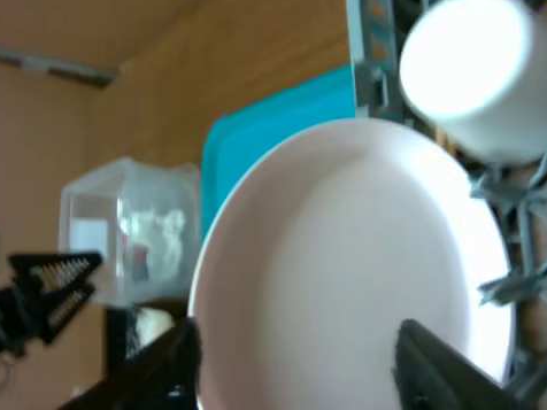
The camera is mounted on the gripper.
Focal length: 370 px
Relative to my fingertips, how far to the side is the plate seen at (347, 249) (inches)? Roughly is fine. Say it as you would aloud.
right one inch

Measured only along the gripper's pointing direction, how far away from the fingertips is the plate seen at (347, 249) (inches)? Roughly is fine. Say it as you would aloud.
four inches

